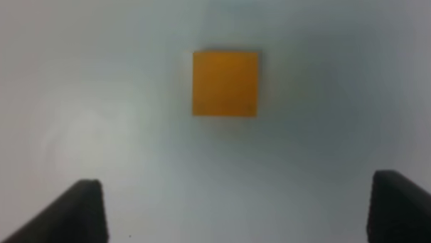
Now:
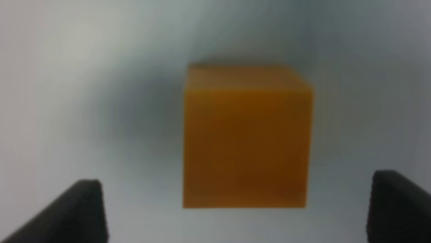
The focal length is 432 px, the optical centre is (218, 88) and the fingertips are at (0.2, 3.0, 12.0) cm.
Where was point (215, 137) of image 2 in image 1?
[209, 77]
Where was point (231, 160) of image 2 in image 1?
[217, 90]
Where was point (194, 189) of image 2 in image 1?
[198, 105]
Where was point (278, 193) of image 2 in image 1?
[241, 108]
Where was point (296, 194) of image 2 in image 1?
[251, 109]
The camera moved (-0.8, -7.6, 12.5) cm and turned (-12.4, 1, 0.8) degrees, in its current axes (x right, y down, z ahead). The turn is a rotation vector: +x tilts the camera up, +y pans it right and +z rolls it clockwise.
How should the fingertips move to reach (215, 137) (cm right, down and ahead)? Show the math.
Match in image 1: (209, 77)
Lens distortion: small
Corrected for the turn = (209, 77) rotated by (12.4, -1, -0.8) degrees = (200, -18)
Shift in y = -18 - 137 = -155 px
Pixels from centre = -18 - 88 = -106 px
Depth = (focal length * move down - pixels from centre * move ahead) / shift = (432 * (-7.6) - (-106) * 12.5) / (-155) = (-3283.2 - (-1325)) / (-155) = -1958.2 / (-155) = 12.6 cm
Right of the camera = (x - centre x) * depth / focal length = (215 - 218) * 12.6 / 432 = -0.1 cm
Down from the camera = (y - centre y) * depth / focal length = (137 - 88) * 12.6 / 432 = 1.4 cm
Offset = (right, down, depth) - fingertips = (-0.1, 1.4, 12.6) - (0.2, 3.0, 12.0) = (-0.3, -1.6, 0.6) cm
Between the fingers? maybe
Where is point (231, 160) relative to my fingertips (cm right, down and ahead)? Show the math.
Match in image 1: (217, 90)
Lens distortion: small
Corrected for the turn = (217, 90) rotated by (12.4, -1, -0.8) degrees = (209, -5)
Shift in y = -5 - 160 = -165 px
Pixels from centre = -5 - 88 = -93 px
Depth = (focal length * move down - pixels from centre * move ahead) / shift = (432 * (-7.6) - (-93) * 12.5) / (-165) = (-3283.2 - (-1162.5)) / (-165) = -2120.7 / (-165) = 12.9 cm
Right of the camera = (x - centre x) * depth / focal length = (231 - 218) * 12.9 / 432 = 0.4 cm
Down from the camera = (y - centre y) * depth / focal length = (160 - 88) * 12.9 / 432 = 2.2 cm
Offset = (right, down, depth) - fingertips = (0.4, 2.2, 12.9) - (0.2, 3.0, 12.0) = (0.2, -0.8, 0.9) cm
Between the fingers? maybe
